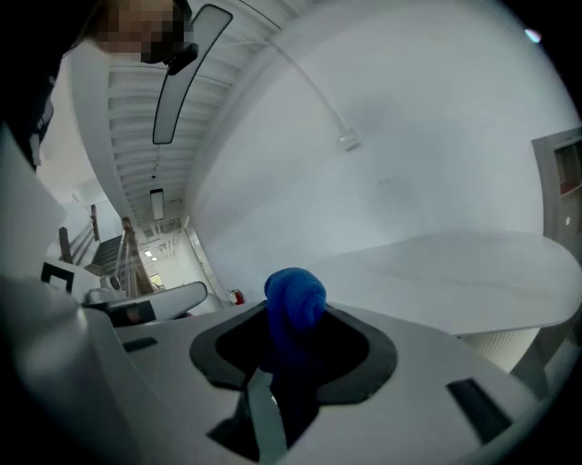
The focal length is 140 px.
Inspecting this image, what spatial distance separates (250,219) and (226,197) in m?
0.44

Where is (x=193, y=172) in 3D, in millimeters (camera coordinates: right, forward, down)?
(-1567, 1794, -976)

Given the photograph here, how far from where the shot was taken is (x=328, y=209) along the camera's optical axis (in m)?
0.77

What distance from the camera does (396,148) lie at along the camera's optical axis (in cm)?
47.6

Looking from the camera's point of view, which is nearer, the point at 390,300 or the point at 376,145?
the point at 376,145

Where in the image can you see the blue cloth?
[293, 301]

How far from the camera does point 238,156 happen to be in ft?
3.57

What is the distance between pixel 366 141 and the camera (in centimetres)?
54.0

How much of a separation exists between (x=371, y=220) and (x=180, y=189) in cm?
326.8

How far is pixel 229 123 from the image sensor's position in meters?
1.04

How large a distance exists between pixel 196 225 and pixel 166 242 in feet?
8.35

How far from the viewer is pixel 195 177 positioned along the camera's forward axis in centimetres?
176.5

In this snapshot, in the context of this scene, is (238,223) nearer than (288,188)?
No

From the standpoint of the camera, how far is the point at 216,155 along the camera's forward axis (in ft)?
4.23

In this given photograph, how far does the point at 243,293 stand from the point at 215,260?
76.3 centimetres

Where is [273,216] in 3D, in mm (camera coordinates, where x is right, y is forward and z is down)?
(-145, 1054, -130)

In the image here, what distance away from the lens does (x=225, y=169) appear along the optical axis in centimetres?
125.3

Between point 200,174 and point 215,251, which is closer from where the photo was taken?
point 200,174
